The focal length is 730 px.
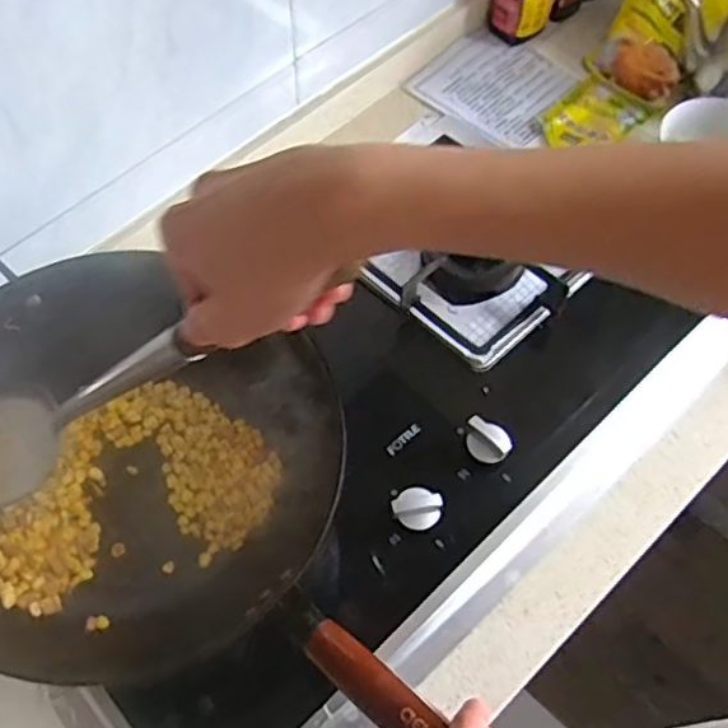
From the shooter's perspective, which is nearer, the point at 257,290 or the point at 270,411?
the point at 257,290

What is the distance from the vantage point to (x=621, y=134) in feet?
3.050

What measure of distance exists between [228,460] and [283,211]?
0.383m

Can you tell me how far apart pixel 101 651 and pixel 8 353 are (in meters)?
0.271

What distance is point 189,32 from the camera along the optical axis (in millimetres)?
695

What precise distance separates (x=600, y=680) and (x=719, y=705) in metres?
0.215

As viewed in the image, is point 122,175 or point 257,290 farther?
point 122,175

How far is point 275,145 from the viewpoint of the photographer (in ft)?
2.914

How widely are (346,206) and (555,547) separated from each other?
0.499m

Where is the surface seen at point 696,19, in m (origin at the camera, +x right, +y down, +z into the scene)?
(0.373, -0.387, 0.886)

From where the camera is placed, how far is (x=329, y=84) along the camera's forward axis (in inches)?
35.06

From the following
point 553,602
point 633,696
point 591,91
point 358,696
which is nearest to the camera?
point 358,696

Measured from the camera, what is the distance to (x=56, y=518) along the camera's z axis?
58.9cm

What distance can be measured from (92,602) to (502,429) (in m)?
0.391

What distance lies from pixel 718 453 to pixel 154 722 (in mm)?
580

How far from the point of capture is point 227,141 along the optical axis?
2.707 feet

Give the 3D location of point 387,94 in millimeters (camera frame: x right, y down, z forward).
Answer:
(28, -351, 987)

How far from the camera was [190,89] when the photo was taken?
2.434 feet

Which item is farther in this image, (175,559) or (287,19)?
(287,19)

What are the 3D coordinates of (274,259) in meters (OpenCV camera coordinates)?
(-0.035, -0.040, 0.284)

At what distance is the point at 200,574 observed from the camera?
576 mm

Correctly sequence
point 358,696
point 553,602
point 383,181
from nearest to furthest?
point 383,181 < point 358,696 < point 553,602

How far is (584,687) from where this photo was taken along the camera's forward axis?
133.4cm
